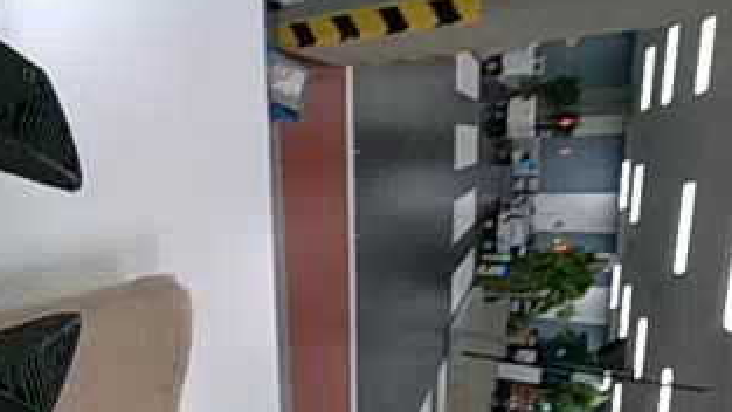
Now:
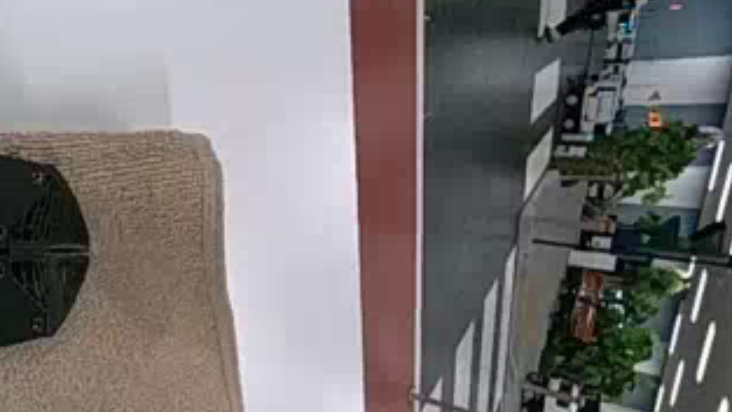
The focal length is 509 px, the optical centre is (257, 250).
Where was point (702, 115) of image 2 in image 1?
[598, 242]
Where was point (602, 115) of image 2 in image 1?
[515, 239]
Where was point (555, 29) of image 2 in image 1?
[468, 165]
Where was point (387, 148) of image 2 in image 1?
[321, 264]
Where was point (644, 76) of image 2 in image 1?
[548, 206]
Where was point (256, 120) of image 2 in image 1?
[195, 265]
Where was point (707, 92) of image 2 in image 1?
[599, 222]
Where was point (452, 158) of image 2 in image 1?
[382, 274]
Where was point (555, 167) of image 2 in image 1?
[479, 284]
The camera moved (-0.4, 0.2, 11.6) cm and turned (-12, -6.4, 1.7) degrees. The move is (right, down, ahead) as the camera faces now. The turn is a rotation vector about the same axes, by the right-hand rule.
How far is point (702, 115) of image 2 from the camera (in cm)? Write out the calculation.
Same point in image 1: (598, 242)
Lens distortion: small
With the camera's turn undone = (598, 242) rotated by (12, 6.4, -1.7) degrees = (697, 115)
Disparity in x = 697 − 702 = -5 px, too small to triangulate
Depth ≈ 1028.3 cm
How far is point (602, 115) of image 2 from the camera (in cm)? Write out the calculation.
Same point in image 1: (515, 239)
Lens distortion: small
With the camera's turn undone = (515, 239) rotated by (12, 6.4, -1.7) degrees = (598, 116)
Disparity in x = 598 − 602 = -4 px, too small to triangulate
Depth ≈ 775.3 cm
